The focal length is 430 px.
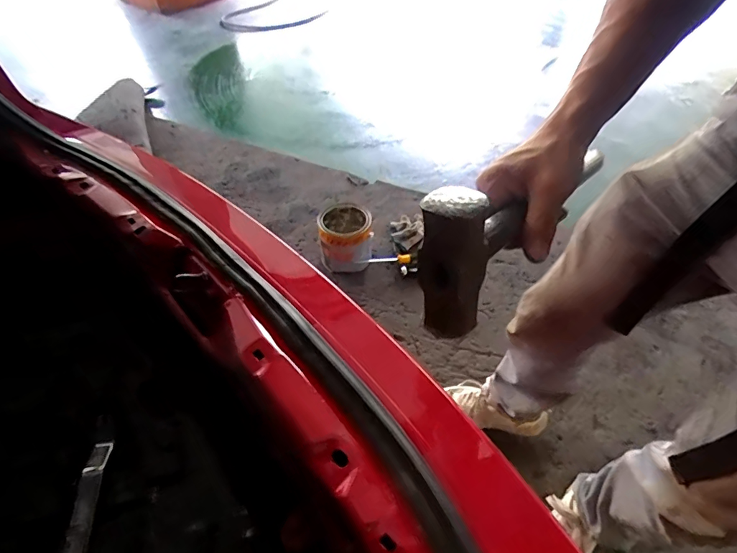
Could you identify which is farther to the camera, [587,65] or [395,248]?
[395,248]

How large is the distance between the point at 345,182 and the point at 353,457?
1496mm

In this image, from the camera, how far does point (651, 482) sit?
0.613m

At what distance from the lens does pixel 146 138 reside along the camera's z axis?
7.362 ft

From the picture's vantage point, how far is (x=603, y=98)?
1.202 ft

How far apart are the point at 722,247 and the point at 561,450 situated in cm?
69.1

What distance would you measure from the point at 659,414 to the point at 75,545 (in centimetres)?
116.5

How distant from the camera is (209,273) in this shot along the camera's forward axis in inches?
20.14

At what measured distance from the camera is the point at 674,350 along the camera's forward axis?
1238 mm

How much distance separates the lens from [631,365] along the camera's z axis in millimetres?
1163

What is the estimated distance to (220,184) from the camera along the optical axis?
5.669ft

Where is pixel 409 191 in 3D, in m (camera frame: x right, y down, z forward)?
(0.159, -0.334, 1.690)

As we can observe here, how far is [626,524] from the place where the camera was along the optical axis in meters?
0.703

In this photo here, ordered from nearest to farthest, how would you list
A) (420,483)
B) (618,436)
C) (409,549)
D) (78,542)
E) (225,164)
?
1. (409,549)
2. (420,483)
3. (78,542)
4. (618,436)
5. (225,164)

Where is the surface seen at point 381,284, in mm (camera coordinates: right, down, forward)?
(41, 23, 1319)

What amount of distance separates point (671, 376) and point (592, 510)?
1.763 feet

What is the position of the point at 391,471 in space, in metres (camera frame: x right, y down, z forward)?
(0.018, 0.158, 0.350)

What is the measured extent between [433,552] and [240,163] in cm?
175.8

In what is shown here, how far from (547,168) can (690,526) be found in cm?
49.7

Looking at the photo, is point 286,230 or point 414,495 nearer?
point 414,495

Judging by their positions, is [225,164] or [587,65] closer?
[587,65]

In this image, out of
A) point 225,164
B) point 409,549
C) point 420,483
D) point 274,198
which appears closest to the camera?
point 409,549

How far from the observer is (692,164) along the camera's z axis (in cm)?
46.5
